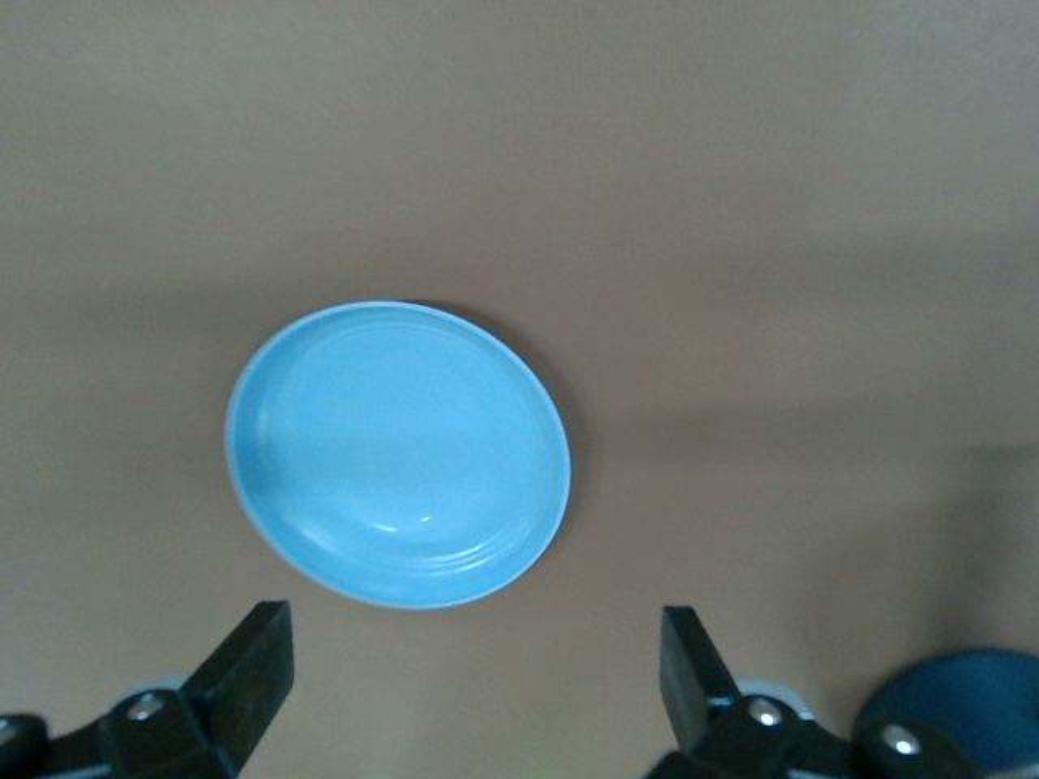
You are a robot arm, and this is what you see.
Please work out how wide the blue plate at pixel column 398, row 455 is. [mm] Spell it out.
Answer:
Two hundred one millimetres.
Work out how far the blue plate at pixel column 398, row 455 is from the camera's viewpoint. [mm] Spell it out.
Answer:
Three hundred seventy-nine millimetres.
